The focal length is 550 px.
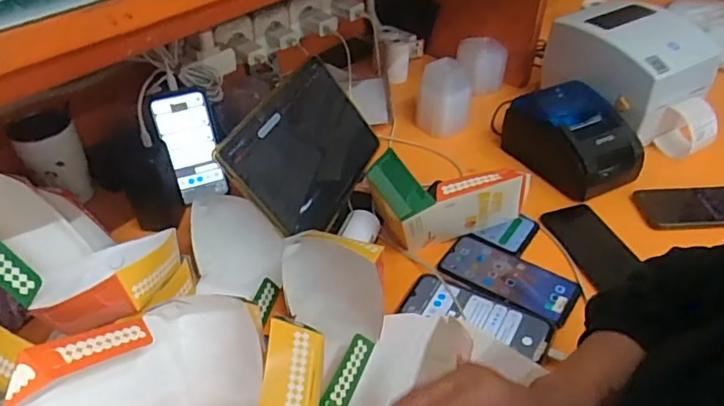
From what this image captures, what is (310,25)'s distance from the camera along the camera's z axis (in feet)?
3.279

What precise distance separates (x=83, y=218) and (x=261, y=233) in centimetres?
20.7

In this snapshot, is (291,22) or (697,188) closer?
(697,188)

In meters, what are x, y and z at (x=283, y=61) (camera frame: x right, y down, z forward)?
(-0.145, -0.260, 1.002)

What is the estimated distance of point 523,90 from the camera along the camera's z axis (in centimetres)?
104.1

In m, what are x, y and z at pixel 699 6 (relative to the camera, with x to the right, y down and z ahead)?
(0.708, -0.412, 1.145)

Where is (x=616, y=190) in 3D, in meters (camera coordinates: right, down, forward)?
(0.376, -0.019, 0.804)

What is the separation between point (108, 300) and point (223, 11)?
0.295 m

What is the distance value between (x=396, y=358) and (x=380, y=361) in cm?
1.8

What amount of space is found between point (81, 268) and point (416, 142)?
21.19 inches

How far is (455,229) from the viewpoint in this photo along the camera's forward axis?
714mm

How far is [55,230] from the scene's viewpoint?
1.944 ft

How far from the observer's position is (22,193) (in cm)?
56.6

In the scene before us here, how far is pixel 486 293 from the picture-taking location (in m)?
0.663

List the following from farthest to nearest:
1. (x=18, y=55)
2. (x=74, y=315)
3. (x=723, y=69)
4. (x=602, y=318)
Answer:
(x=723, y=69), (x=74, y=315), (x=602, y=318), (x=18, y=55)

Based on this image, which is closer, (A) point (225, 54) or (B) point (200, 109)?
(B) point (200, 109)

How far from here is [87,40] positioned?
0.371 m

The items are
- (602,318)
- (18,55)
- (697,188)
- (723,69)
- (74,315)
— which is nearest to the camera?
(18,55)

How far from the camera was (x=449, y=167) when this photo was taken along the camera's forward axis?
0.876 metres

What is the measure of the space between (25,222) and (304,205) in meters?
0.343

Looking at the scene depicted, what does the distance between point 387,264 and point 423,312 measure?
94mm

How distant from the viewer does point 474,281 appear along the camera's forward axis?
2.237 ft

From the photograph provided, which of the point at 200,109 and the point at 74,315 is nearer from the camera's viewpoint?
the point at 74,315
